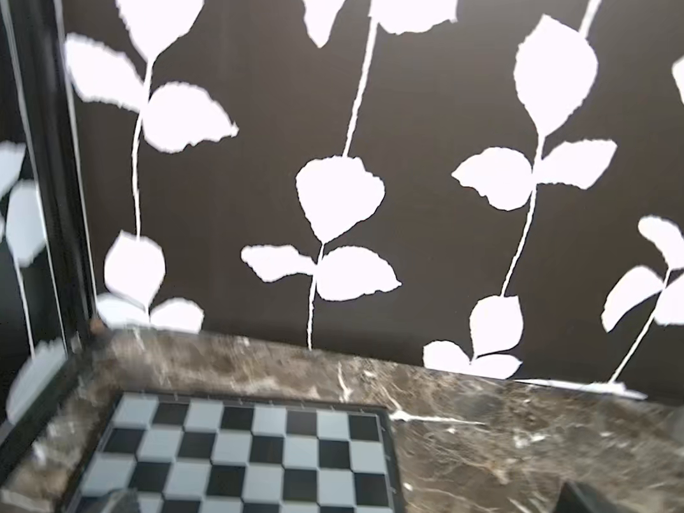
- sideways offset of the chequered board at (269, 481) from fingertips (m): left 0.06
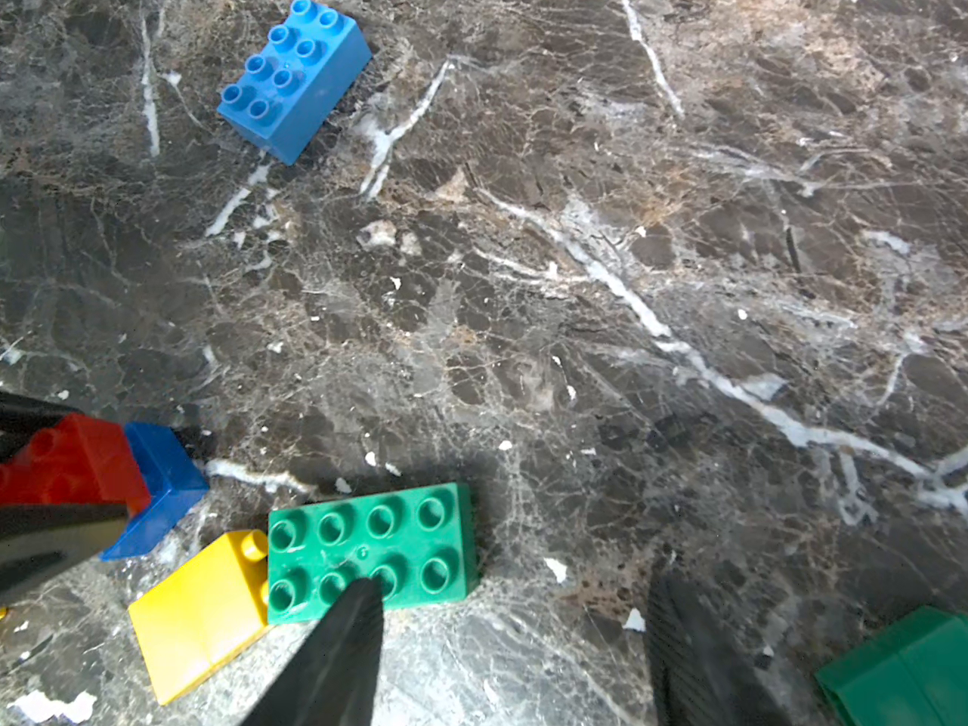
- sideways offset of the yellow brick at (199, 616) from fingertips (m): left 0.10
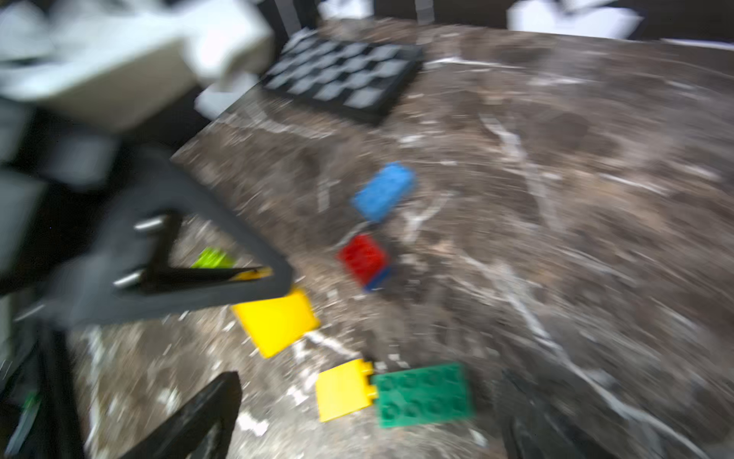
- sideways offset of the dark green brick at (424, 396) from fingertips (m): right 0.04
